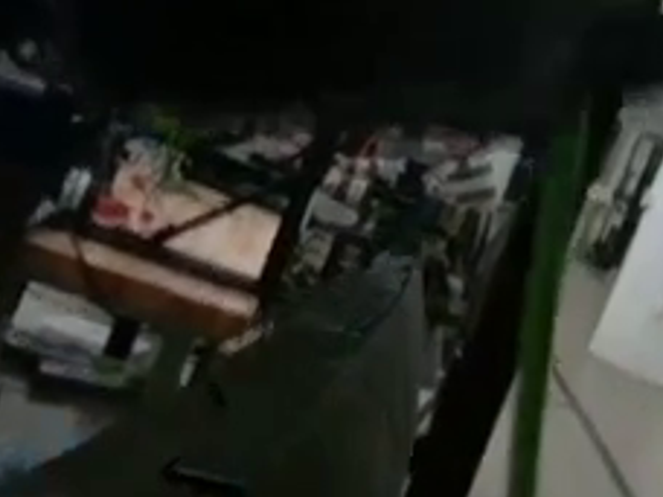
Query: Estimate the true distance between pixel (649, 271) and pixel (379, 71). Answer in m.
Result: 5.271 metres.
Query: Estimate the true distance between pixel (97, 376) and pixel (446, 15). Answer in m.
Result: 2.855 metres.
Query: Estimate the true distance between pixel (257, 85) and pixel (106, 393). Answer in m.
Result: 2.808 metres.
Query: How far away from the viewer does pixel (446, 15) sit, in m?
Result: 0.119 metres.
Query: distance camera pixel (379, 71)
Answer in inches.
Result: 4.9 inches.
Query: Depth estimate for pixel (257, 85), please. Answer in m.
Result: 0.136 metres.
